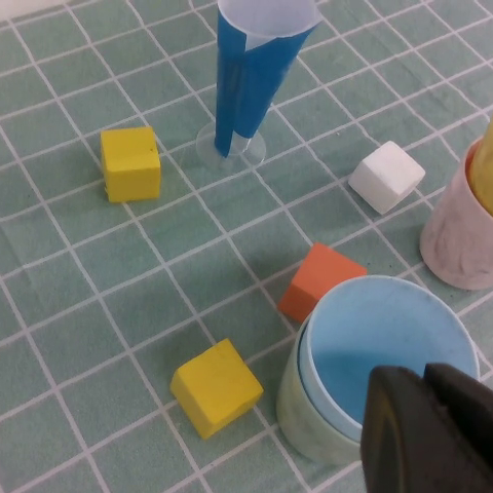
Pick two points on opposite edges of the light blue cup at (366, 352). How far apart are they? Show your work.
True span ≈ 7.6 cm
Opposite edges: (303, 386), (449, 309)
Span in pixels = sqrt((449 - 303)^2 + (386 - 309)^2) = 165 px
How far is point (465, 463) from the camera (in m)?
0.081
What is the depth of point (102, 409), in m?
0.375
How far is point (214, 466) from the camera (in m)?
0.362
